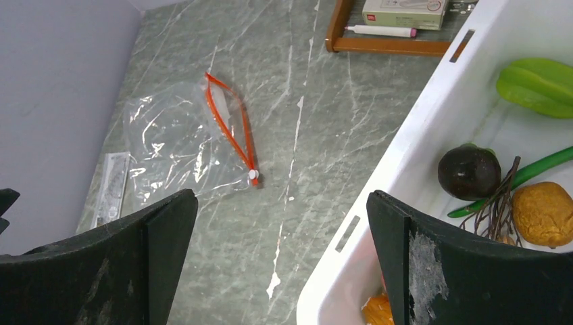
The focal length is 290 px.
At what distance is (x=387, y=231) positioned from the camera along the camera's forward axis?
117 mm

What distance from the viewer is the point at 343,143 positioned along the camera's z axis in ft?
1.476

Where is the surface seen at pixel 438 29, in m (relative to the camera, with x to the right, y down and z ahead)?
(0.209, -0.187, 0.414)

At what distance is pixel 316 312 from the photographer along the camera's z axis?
0.861 feet

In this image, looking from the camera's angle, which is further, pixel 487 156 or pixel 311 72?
pixel 311 72

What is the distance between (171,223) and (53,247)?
43mm

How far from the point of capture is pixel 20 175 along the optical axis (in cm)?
57.8

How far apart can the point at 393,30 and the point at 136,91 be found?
0.583 meters

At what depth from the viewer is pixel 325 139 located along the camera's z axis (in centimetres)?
46.4

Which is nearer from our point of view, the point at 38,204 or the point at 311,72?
the point at 311,72

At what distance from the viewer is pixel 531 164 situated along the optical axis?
1.111 ft

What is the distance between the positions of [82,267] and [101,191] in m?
0.685

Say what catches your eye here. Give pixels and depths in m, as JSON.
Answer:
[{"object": "zip-top bag", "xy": [169, 145], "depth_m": 0.600}, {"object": "pale flat strip", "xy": [111, 183], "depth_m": 0.637}]

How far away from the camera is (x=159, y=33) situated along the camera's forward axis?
0.722 m

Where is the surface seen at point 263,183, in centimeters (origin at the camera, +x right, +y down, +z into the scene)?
(-4.6, 3.8, 48.8)

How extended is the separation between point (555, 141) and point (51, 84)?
87.3cm

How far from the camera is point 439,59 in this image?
1.395 ft

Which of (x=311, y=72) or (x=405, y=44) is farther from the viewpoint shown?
(x=311, y=72)
